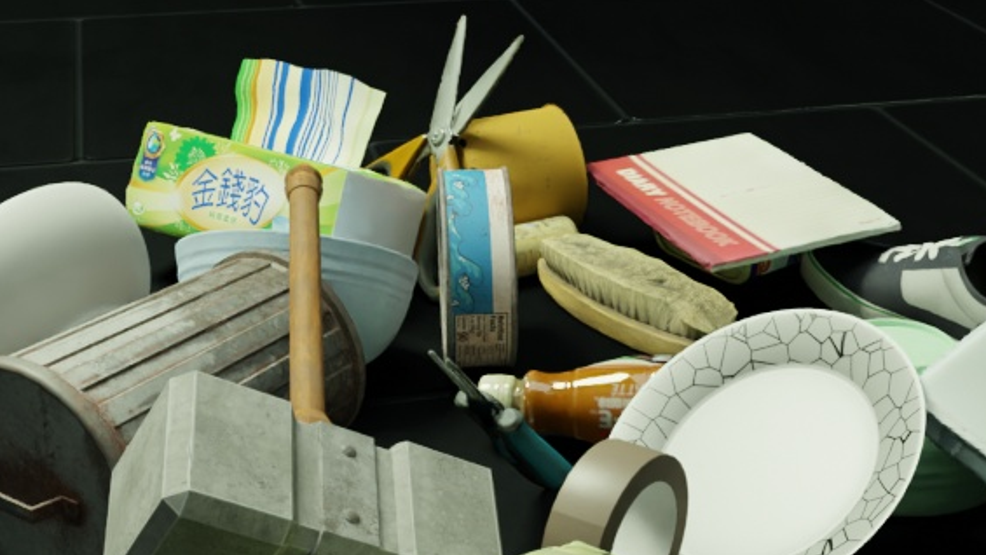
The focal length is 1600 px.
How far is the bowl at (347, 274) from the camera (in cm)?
100.1
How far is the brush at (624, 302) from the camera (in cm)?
110.3
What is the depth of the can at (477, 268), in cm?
103.1
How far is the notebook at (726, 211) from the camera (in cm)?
117.0
